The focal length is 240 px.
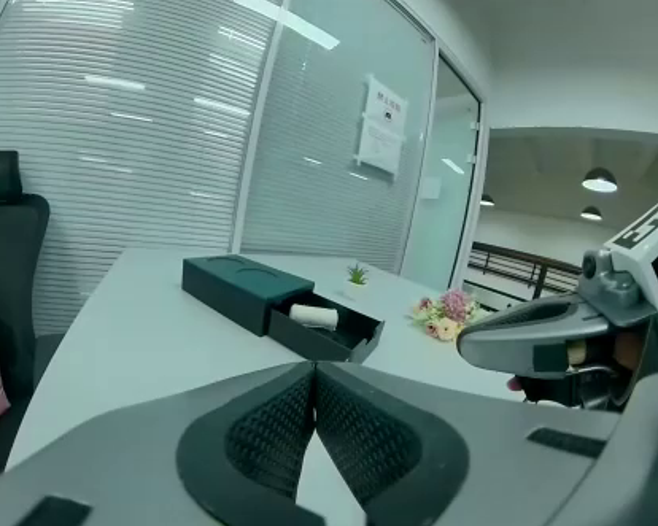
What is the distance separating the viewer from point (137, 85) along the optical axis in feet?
1.81

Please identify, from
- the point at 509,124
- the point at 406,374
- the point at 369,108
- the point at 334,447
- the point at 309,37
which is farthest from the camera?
the point at 509,124

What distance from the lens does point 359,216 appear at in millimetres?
1307

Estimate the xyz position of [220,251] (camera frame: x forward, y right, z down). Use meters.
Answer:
(0.900, -0.433, -0.042)

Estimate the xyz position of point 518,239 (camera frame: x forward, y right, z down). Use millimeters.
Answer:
(3021, 2767, -314)

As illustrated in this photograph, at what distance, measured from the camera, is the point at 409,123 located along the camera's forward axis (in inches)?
53.94

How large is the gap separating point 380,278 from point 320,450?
0.79m

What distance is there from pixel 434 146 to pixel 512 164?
238.4cm

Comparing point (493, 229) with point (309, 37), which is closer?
point (309, 37)

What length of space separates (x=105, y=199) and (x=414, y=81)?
5.924 feet

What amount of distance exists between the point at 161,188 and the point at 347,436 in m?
0.93

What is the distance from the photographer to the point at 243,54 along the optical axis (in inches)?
28.62

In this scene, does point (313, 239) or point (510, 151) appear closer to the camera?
point (313, 239)

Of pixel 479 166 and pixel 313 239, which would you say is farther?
pixel 479 166

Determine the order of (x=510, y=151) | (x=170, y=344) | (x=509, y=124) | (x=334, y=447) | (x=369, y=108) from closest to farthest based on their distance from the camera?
(x=334, y=447) → (x=170, y=344) → (x=369, y=108) → (x=509, y=124) → (x=510, y=151)

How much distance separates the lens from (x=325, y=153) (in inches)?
42.17

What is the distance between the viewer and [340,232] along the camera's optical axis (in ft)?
4.10

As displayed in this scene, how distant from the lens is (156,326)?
1.054 ft

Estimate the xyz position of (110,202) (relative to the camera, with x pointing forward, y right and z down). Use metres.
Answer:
(0.618, -0.738, -0.198)

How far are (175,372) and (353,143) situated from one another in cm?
122.0

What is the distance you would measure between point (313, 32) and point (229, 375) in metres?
1.36

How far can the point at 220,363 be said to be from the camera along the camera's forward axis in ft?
0.95

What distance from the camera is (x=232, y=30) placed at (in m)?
0.67
